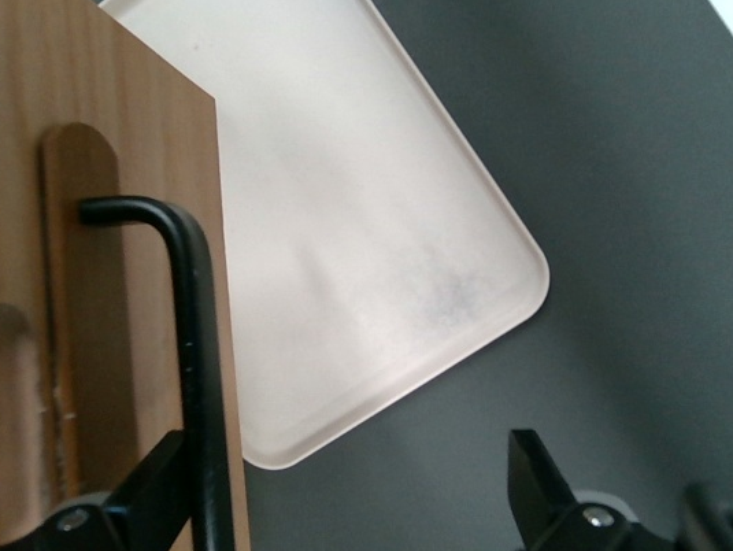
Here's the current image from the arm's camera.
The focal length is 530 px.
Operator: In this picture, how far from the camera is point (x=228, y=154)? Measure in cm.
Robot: I'd say 40.6 centimeters.
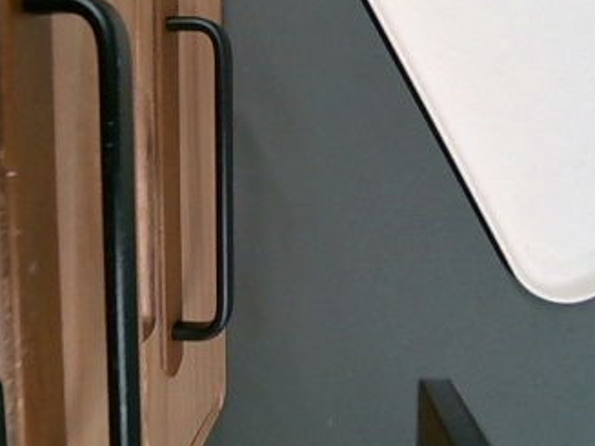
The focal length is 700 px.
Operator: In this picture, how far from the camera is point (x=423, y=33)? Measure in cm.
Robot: I'd say 44.8 centimeters.
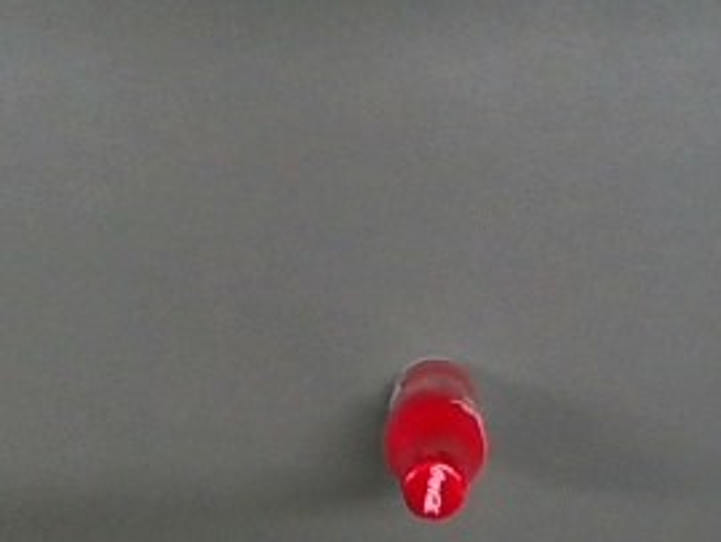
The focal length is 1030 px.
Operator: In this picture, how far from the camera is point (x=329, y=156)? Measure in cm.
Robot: I'd say 61.5 centimeters.
